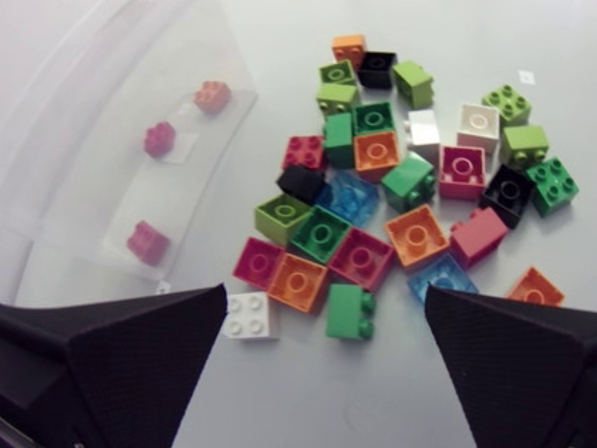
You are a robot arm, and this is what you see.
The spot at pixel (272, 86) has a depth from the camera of 332 mm.
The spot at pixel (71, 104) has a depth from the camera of 146 mm.
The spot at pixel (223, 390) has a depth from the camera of 215 mm.
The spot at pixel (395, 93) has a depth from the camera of 268 mm.
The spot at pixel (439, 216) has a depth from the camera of 210 mm.
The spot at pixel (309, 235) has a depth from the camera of 227 mm.
